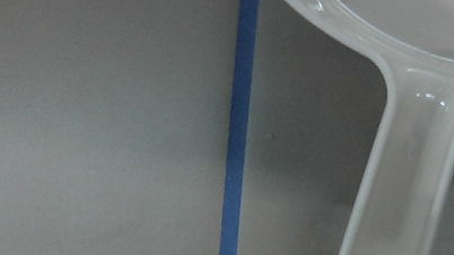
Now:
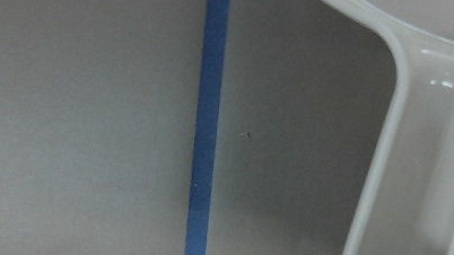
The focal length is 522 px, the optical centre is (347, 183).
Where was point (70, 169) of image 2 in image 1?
[125, 166]
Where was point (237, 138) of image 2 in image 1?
[264, 138]
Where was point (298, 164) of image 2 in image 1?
[315, 160]
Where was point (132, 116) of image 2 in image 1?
[176, 121]
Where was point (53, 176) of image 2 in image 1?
[111, 172]
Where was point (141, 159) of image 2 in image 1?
[184, 157]
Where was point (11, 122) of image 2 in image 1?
[76, 127]
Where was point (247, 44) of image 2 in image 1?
[272, 60]
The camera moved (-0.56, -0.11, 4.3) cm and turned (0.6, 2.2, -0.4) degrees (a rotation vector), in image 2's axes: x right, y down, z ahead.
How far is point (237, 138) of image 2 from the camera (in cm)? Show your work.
In image 1: (264, 138)
Lens distortion: small
Without the rotation = (264, 138) rotated by (-0.6, -2.2, 0.4) degrees = (244, 143)
Disparity in x = 244 - 237 = 7 px, too small to triangulate
Depth: about 22.8 cm
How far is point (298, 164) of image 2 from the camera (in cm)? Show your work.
In image 1: (315, 160)
Lens distortion: small
Without the rotation = (315, 160) rotated by (-0.6, -2.2, 0.4) degrees = (295, 165)
Disparity in x = 295 - 298 = -3 px, too small to triangulate
Depth: about 22.5 cm
